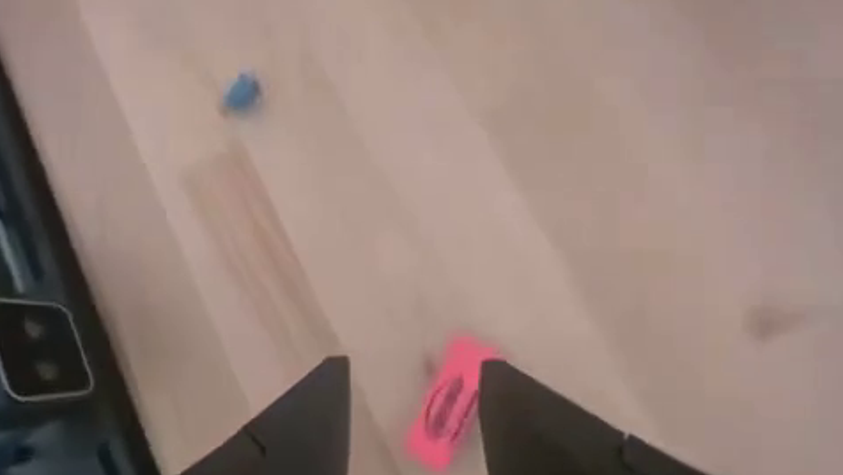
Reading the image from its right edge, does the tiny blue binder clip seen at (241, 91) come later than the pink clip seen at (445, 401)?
yes
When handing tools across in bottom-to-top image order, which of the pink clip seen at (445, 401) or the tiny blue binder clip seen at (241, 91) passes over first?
the pink clip
